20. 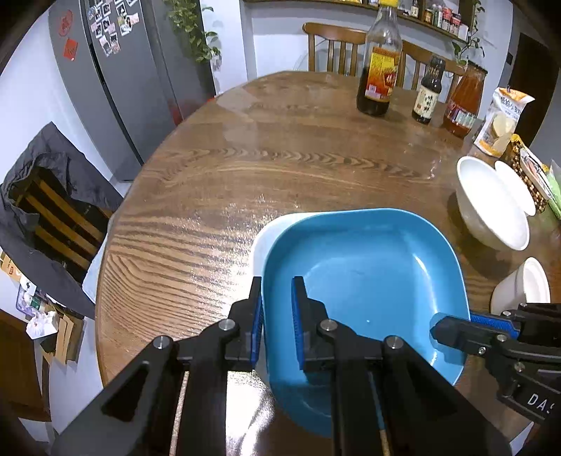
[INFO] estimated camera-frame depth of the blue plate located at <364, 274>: 13.0 cm
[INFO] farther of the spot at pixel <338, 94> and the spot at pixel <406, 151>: the spot at pixel <338, 94>
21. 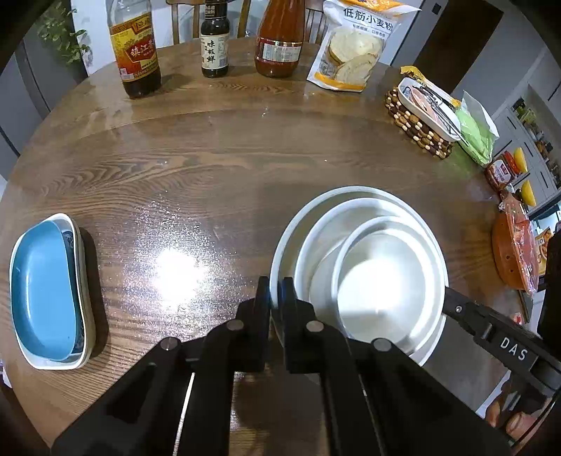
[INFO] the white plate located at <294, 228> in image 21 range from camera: 12.6 cm
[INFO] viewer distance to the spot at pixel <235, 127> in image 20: 31.5 cm
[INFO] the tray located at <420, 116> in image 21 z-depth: 26.7 cm
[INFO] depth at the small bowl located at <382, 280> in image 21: 13.2 cm
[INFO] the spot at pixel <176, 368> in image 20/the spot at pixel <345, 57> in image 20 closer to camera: the spot at pixel <176, 368> in image 20
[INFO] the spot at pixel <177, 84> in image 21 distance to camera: 25.3 cm
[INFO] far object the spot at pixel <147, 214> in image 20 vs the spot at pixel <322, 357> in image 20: the spot at pixel <147, 214> in image 20
